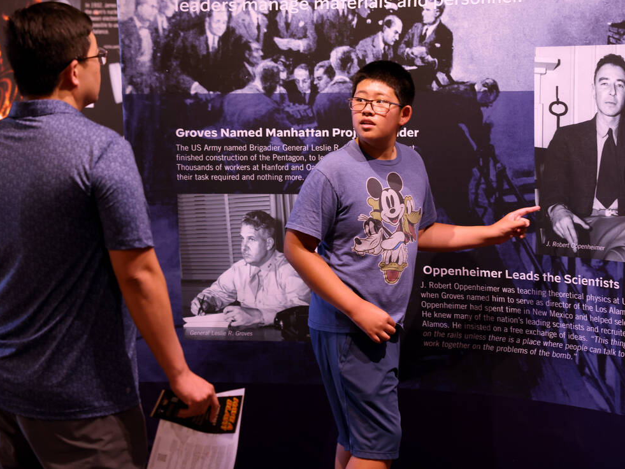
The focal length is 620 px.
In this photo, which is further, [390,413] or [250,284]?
[250,284]

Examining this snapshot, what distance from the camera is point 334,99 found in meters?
2.50

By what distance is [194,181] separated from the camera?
2.64 metres

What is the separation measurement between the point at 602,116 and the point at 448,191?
62 cm

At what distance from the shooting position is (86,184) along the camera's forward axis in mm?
1292

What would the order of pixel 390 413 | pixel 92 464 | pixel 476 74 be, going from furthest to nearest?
pixel 476 74
pixel 390 413
pixel 92 464

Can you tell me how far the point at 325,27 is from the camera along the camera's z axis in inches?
96.9

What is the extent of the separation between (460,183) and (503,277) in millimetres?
411

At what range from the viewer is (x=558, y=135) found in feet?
7.57

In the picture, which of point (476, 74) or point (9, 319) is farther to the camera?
point (476, 74)

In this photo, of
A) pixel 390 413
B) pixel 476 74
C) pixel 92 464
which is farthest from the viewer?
pixel 476 74

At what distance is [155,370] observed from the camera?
279 centimetres

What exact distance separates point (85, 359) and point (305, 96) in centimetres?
150

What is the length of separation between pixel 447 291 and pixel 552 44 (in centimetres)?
103

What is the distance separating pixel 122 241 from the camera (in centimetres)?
130

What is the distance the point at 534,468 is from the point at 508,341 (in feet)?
1.81

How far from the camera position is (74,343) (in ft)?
4.45

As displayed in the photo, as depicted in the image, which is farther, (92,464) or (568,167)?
(568,167)

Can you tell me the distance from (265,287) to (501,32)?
140cm

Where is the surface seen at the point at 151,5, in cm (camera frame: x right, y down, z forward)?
(-67, -95, 257)

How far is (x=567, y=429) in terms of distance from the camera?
245cm

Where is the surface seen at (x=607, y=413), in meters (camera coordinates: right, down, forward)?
(1.14, 0.69, 2.36)

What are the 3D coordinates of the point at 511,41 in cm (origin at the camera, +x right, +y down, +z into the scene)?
(75, -73, 232)
